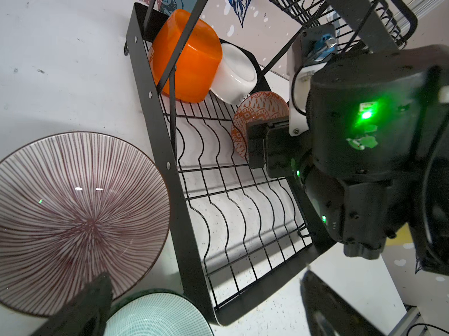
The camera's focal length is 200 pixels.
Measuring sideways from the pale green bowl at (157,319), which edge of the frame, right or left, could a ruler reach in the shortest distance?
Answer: left
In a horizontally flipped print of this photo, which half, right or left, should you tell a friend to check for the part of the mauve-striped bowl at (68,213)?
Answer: right
